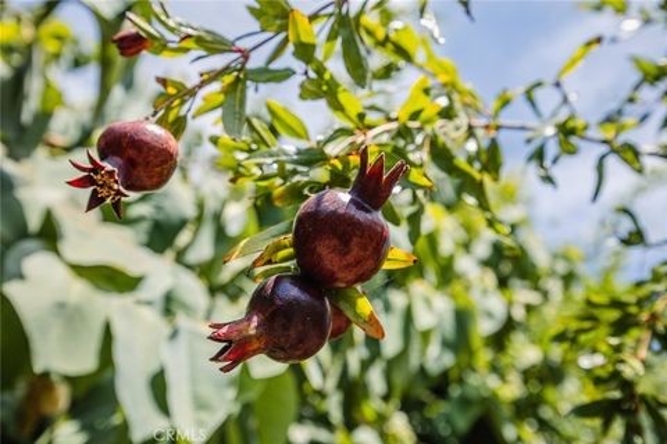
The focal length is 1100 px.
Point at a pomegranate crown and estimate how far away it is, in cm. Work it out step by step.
Location: (99, 183)
Edges: (71, 160), (121, 218)
Size in pixels = sqrt((121 - 71)**2 + (218 - 160)**2) = 77 px
Actual size ~ 3.6 cm
Distance = focal length * actual size / size in pixels = 1100 * 3.6 / 77 = 51.4 cm
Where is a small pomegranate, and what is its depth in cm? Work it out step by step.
Location: (346, 228)
Edges: (316, 280), (384, 156)
Size in pixels = sqrt((384 - 316)**2 + (280 - 156)**2) = 141 px
Actual size ~ 6.4 cm
Distance = focal length * actual size / size in pixels = 1100 * 6.4 / 141 = 49.9 cm
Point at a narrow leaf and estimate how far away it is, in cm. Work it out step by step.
Location: (353, 53)
Edges: (343, 15), (361, 86)
Size in pixels = sqrt((361 - 343)**2 + (86 - 15)**2) = 73 px
Actual size ~ 4.3 cm
Distance = focal length * actual size / size in pixels = 1100 * 4.3 / 73 = 64.8 cm
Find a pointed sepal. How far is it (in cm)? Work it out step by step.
Location: (375, 179)
Edges: (363, 200), (398, 161)
Size in pixels = sqrt((398 - 363)**2 + (200 - 161)**2) = 52 px
Actual size ~ 2.4 cm
Distance = focal length * actual size / size in pixels = 1100 * 2.4 / 52 = 50.8 cm
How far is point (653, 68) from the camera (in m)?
0.893
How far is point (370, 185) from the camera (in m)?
0.502
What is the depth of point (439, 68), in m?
0.788
